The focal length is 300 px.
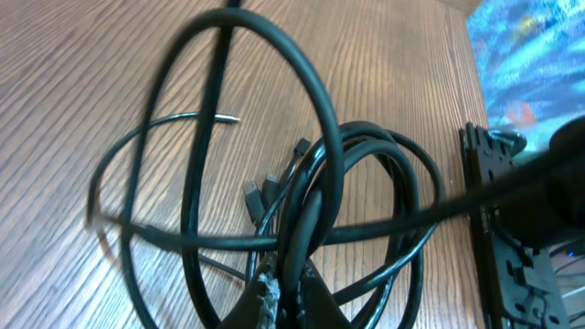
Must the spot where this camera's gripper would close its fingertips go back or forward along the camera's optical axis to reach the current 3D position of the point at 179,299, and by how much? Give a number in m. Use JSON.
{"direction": "forward", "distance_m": 0.120}

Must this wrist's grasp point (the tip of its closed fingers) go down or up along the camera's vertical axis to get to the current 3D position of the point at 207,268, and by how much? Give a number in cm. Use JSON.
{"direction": "down", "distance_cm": 4.8}

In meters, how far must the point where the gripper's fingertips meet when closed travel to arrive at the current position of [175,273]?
0.163

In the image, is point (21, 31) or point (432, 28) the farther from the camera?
point (432, 28)

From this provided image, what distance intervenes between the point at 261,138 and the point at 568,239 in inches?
11.42

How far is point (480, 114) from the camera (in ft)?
1.510

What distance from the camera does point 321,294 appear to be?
2.63 inches

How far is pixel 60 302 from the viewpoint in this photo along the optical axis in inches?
7.68

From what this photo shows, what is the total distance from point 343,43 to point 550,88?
2.177 ft

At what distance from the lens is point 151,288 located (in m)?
0.214

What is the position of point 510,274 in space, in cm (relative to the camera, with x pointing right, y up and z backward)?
(20.7, -10.5, -28.0)

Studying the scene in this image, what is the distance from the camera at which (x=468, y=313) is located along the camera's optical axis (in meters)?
0.275

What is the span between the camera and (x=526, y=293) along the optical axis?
271mm

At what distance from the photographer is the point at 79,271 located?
0.207 meters

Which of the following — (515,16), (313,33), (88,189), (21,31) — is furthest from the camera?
(515,16)

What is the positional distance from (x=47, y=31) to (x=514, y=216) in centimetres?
50.8

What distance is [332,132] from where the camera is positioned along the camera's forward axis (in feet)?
0.248

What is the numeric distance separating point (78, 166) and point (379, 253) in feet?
0.907

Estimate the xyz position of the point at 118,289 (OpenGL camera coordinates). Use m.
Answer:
(-0.124, -0.088, -0.208)

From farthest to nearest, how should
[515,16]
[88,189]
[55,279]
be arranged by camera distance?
[515,16] → [88,189] → [55,279]

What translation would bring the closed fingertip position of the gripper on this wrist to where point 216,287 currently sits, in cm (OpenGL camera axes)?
(-5.8, -6.0, -13.2)

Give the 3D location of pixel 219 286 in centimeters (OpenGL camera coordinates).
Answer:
(-5.7, -9.4, -22.8)

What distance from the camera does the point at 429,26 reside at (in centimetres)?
57.3

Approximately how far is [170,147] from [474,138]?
373mm

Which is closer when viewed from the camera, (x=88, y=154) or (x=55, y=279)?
(x=55, y=279)

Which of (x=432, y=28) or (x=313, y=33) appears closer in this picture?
(x=313, y=33)

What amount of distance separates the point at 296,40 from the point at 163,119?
9.00 inches
